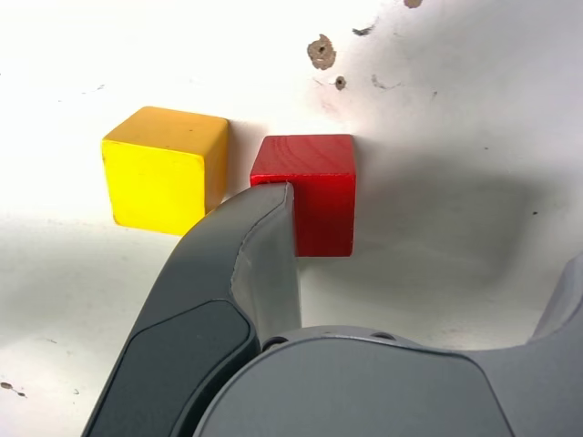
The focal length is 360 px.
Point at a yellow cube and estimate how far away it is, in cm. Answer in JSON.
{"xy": [165, 155], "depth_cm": 13.1}
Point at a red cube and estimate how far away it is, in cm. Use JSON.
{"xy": [316, 163], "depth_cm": 13.6}
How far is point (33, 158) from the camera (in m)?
0.184
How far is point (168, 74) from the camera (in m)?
0.154
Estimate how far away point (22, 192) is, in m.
0.197
